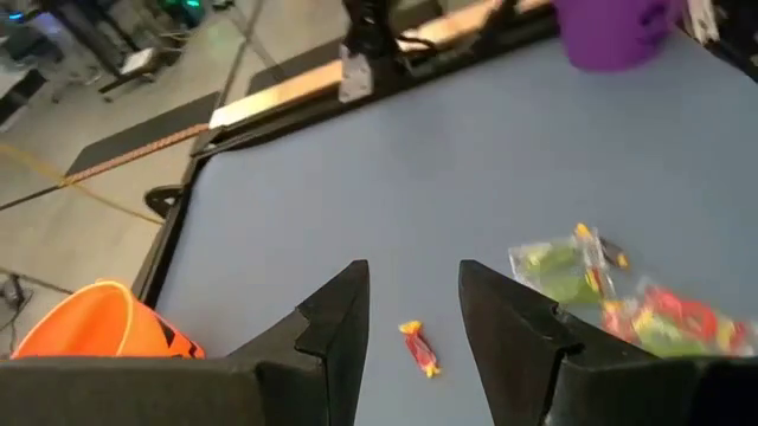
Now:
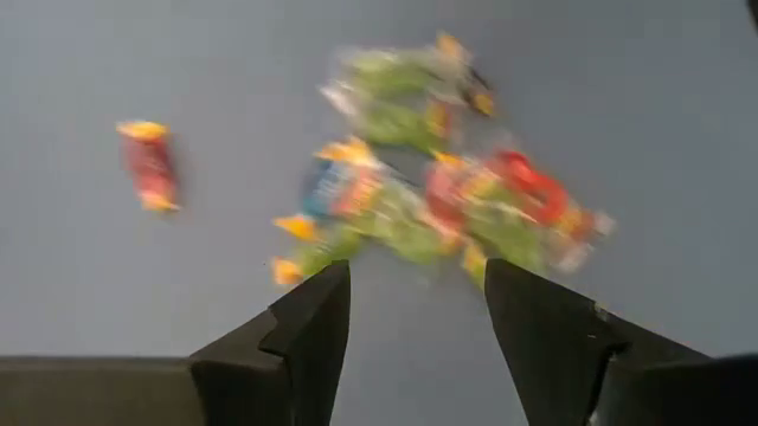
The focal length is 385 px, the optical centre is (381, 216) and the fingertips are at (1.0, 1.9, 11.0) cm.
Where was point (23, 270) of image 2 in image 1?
out of view
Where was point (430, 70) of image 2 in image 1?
[576, 248]
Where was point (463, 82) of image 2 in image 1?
[602, 250]
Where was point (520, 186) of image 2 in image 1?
[675, 314]
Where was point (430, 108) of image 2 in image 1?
[585, 273]
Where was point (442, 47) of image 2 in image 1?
[580, 232]
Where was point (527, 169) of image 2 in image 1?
[675, 300]
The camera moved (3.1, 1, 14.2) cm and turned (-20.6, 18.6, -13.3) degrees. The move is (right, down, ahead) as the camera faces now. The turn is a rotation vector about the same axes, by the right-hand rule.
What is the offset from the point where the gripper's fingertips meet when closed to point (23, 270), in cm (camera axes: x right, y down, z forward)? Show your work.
Same point in image 1: out of view, so can't triangulate
Depth ≈ 18.7 cm
Right of the camera ≈ -17.7 cm
Down from the camera ≈ 2.7 cm
From the fingertips = (right, down, depth) − fingertips = (-17.7, 2.7, 18.7) − (1.0, 1.9, 11.0) = (-18.7, 0.8, 7.7) cm
Would closing now pinch that exact spot? no
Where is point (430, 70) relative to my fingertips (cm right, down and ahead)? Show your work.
Same point in image 1: (576, 248)
Lens distortion: small
With the camera's turn undone = (576, 248) rotated by (20.6, -18.6, 13.3) degrees = (443, 138)
Disparity in y = 138 − 70 = 68 px
Pixels from centre = 138 − 216 = -78 px
Depth = (focal length × move down − pixels from centre × move ahead) / disparity = (385 × 1 − (-78) × 14.2) / 68 = (385 − (-1107.6)) / 68 = 1492.6 / 68 = 21.9 cm
Right of the camera = (x − centre x) × depth / focal length = (430 − 381) × 21.9 / 385 = 2.8 cm
Down from the camera = (y − centre y) × depth / focal length = (70 − 216) × 21.9 / 385 = -8.3 cm
From the fingertips = (right, down, depth) − fingertips = (2.8, -8.3, 21.9) − (1.0, 1.9, 11.0) = (1.8, -10.2, 10.9) cm
Would closing now pinch that exact spot? no
